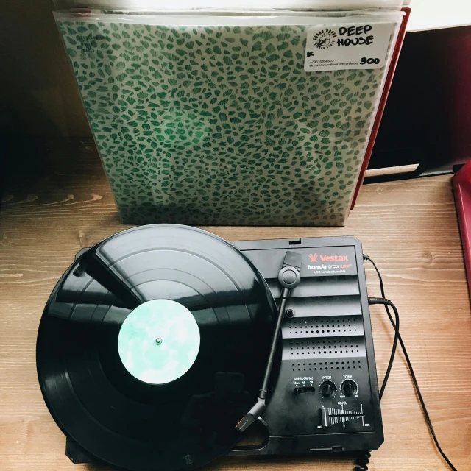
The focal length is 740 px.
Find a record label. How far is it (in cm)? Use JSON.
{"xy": [159, 341], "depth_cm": 83.7}
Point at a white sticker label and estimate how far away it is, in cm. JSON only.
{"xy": [347, 46], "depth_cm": 75.4}
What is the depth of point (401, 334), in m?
0.93
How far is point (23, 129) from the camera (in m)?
1.07
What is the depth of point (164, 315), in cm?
84.3
